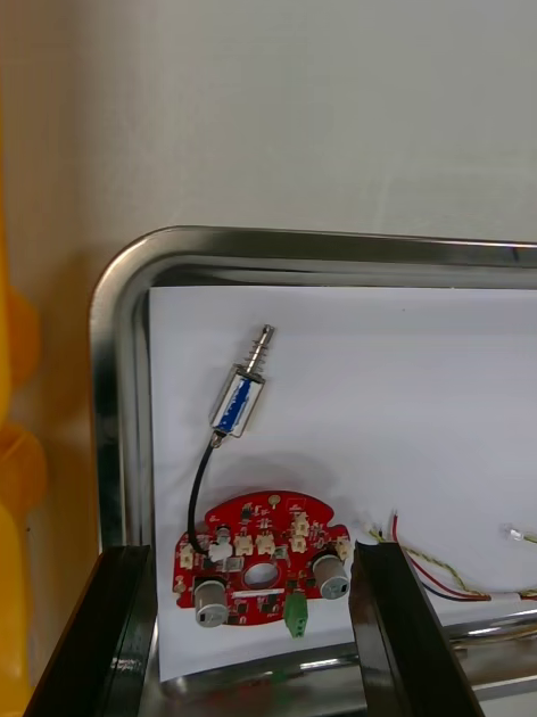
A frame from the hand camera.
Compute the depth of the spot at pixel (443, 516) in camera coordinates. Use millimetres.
264 millimetres.
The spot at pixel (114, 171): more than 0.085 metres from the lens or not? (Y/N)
Y.
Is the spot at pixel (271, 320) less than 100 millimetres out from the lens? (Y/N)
N.
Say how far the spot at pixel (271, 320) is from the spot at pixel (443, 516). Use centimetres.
15.7 centimetres.
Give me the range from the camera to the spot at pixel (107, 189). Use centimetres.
18.7 centimetres.
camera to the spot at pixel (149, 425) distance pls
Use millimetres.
210 millimetres.
